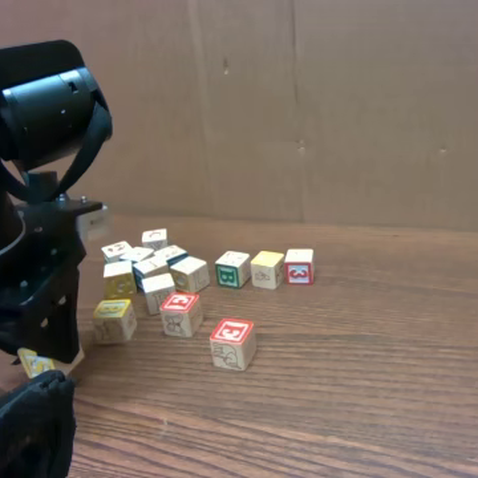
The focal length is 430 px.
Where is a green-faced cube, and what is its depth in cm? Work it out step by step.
Location: (233, 263)
Edges: (233, 251), (233, 287)
Size in the image = 287 - 251 = 36 px
Actual size ≈ 4.1 cm
Depth = focal length · actual size / size in the image = 430 · 4.1 / 36 = 49.0 cm
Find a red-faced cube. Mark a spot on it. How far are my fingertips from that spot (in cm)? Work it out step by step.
Where the fingertips would meet: pixel (300, 395), depth ≈ 9.5 cm
Red-faced cube: pixel (300, 256), depth ≈ 48.9 cm
Ahead = object depth - fingertip depth = 48.9 - 9.5 = 39.4 cm
Right of the fingertips ≈ -0.1 cm
Down from the fingertips ≈ -1.2 cm
Distance = √(ahead² + right² + down²) = √(39.4² + (-0.1)² + (-1.2)²) = 39.4 cm
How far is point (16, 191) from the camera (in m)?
0.279
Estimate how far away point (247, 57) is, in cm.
57.3
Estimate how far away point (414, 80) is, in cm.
53.4
